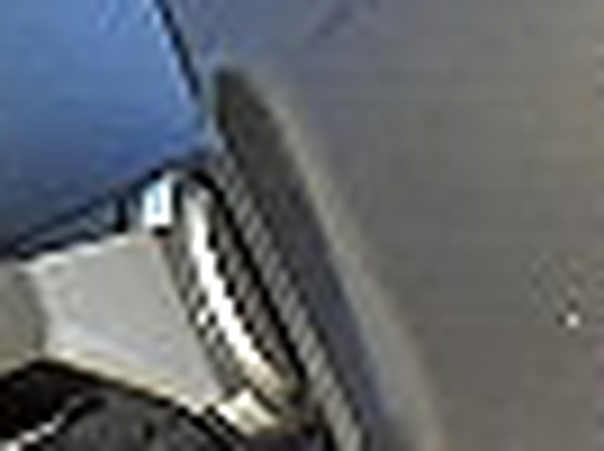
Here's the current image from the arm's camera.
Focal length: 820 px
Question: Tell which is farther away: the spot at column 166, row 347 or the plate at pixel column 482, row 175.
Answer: plate at pixel column 482, row 175

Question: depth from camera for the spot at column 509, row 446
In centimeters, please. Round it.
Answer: 36

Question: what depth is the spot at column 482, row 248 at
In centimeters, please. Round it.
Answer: 37

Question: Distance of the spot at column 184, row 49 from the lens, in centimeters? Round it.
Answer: 43

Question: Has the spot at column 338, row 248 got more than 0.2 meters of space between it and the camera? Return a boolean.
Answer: True

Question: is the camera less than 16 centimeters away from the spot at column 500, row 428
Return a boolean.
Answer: False

